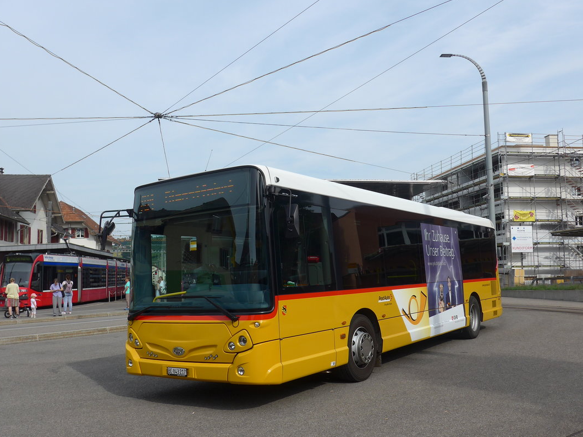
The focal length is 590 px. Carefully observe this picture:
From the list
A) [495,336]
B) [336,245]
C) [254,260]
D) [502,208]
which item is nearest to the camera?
[254,260]

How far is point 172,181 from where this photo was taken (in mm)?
7777

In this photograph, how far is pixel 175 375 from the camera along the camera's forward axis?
6964 mm

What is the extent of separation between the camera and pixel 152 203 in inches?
310

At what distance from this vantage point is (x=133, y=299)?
763 cm

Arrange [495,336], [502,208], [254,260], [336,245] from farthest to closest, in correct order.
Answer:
[502,208] > [495,336] > [336,245] > [254,260]

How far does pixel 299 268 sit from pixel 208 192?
147 centimetres

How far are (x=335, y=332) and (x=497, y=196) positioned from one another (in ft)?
192

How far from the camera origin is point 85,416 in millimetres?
6495

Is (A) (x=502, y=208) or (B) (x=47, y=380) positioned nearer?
(B) (x=47, y=380)

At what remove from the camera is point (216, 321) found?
6704mm

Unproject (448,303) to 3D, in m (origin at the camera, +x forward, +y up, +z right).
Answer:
(11.67, -1.68, 3.10)

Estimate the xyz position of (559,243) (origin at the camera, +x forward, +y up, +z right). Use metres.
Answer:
(57.75, -2.47, 26.09)

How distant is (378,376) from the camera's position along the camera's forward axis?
859cm

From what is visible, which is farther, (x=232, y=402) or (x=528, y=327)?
(x=528, y=327)

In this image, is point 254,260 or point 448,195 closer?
point 254,260

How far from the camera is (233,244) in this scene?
6.92 m

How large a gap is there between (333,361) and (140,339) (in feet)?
8.09

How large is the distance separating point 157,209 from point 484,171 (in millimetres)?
60976

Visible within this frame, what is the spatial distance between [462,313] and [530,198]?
51.0 metres

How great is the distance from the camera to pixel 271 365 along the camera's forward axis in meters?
6.63

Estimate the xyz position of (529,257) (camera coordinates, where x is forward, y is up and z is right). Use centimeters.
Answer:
(5776, -382, 2321)

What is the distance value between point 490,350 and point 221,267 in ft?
20.4
